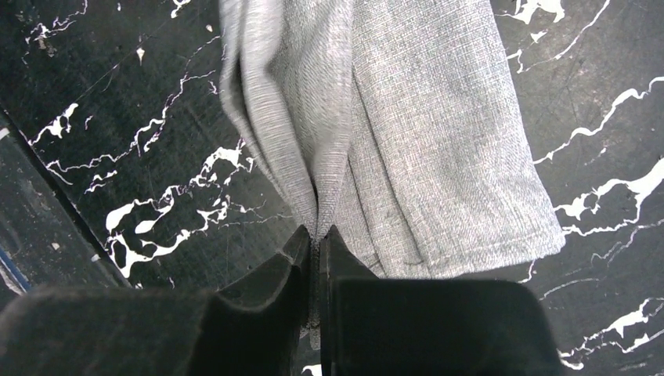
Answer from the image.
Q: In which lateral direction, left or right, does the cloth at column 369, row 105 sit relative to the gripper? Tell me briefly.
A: Pretty sure it's right.
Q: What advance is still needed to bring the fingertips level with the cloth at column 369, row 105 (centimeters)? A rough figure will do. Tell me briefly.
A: Close to 5 cm.
